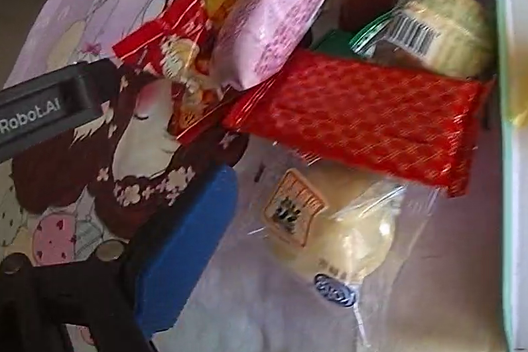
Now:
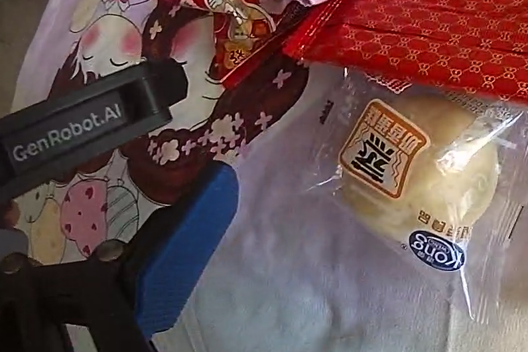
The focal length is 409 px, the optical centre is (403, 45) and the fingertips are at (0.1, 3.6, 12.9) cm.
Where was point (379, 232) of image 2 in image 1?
[293, 273]
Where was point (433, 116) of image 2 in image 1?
[339, 184]
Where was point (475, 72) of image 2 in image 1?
[367, 152]
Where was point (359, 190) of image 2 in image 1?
[278, 240]
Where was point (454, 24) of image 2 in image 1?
[356, 110]
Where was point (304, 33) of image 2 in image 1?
[241, 108]
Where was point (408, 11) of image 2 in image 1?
[322, 96]
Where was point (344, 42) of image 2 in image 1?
[271, 119]
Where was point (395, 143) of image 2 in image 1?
[302, 204]
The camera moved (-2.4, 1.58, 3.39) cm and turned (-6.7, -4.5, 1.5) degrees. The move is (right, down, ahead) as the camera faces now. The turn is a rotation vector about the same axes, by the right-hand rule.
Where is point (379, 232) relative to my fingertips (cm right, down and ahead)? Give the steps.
Same point in image 1: (293, 273)
Lens distortion: too large to triangulate
Depth ~ 12.7 cm
Right of the camera ~ -0.8 cm
Down from the camera ~ 6.3 cm
Offset = (right, down, depth) - fingertips = (-0.8, 6.3, 12.7) - (0.1, 3.6, 12.9) = (-0.9, 2.7, -0.2) cm
Between the fingers? no
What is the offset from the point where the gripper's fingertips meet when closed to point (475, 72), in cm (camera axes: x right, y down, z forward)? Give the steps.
Same point in image 1: (367, 152)
Lens distortion: small
With the camera's turn undone = (367, 152) rotated by (6.7, 4.5, -1.5) degrees = (402, 102)
Disparity in x = 402 - 475 = -73 px
Pixels from centre = 402 - 403 = -1 px
Depth = (focal length * move right - pixels from centre * move ahead) / disparity = (409 * (-2.4) - (-1) * 3.39) / (-73) = (-981.6 - (-3.39)) / (-73) = -978.21 / (-73) = 13.4 cm
Right of the camera = (x - centre x) * depth / focal length = (475 - 403) * 13.4 / 409 = 2.4 cm
Down from the camera = (y - centre y) * depth / focal length = (72 - 45) * 13.4 / 409 = 0.9 cm
Offset = (right, down, depth) - fingertips = (2.4, 0.9, 13.4) - (0.1, 3.6, 12.9) = (2.3, -2.7, 0.5) cm
Between the fingers? no
